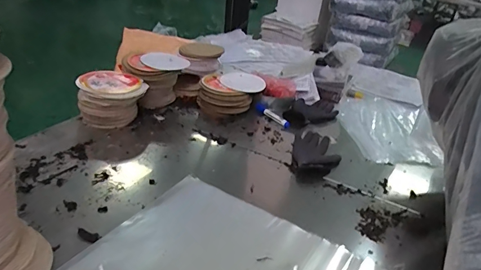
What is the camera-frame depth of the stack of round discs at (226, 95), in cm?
115.6
